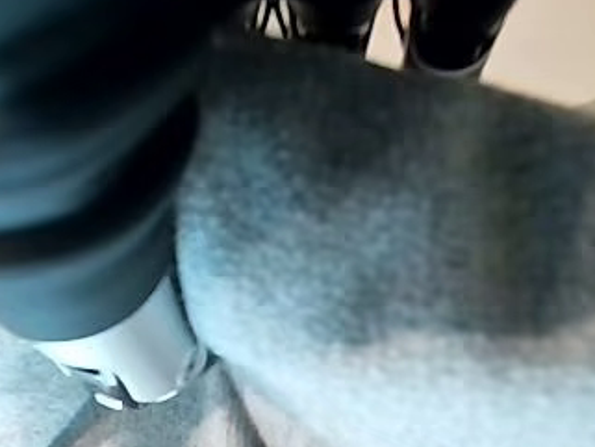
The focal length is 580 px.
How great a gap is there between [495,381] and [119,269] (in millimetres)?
51

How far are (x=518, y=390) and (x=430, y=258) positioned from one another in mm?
21

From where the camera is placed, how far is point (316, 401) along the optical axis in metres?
0.084

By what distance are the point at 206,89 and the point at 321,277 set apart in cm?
2.9

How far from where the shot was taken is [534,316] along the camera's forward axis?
0.078 metres

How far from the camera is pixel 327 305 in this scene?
3.16 inches

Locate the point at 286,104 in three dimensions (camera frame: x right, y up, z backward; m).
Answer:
(-0.002, 0.015, -0.078)

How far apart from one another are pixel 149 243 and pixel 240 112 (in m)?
0.020

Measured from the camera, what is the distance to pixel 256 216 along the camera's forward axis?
0.259 feet

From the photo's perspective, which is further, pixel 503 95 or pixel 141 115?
pixel 503 95

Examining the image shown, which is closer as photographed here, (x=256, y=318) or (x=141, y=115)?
(x=141, y=115)

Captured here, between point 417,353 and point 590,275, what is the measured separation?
0.022 m

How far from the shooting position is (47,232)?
0.060 meters

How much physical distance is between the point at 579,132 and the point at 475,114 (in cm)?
1.3

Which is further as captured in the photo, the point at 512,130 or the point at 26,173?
the point at 512,130

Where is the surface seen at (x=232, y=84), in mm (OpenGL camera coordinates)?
(-8, 18, -77)

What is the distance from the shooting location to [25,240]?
5.9cm

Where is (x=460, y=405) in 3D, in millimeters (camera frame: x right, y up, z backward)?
(22, -24, -80)

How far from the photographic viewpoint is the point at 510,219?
7.9 centimetres

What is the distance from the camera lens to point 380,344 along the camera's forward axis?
80mm

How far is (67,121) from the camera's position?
0.053 metres
